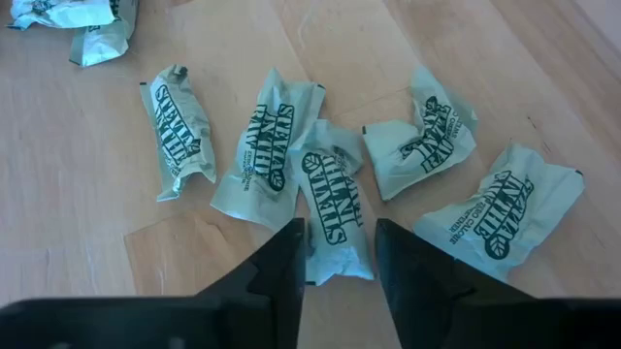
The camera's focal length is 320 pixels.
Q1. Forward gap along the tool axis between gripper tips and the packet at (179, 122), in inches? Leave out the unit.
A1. 0.6

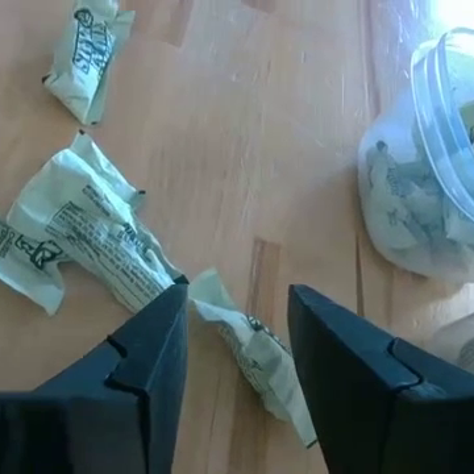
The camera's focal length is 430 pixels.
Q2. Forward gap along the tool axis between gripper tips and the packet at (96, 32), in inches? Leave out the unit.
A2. 3.3

